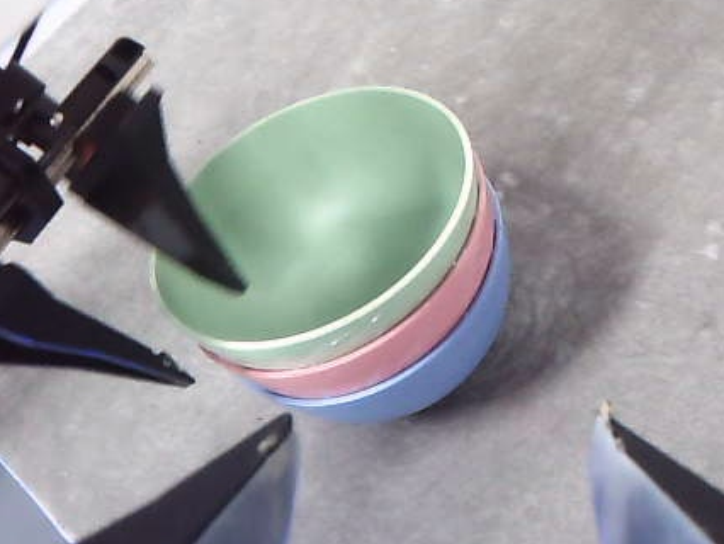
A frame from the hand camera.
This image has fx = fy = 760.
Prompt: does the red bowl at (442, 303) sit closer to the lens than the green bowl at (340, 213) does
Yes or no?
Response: yes

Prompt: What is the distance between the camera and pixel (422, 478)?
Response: 35.7 centimeters

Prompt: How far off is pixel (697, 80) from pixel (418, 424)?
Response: 24.6 centimeters

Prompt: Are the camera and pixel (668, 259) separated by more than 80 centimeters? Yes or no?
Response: no

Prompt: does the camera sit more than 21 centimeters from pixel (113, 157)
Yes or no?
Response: yes

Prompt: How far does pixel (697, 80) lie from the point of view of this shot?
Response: 41.5 centimeters

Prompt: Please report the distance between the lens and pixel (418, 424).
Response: 37.4 centimeters

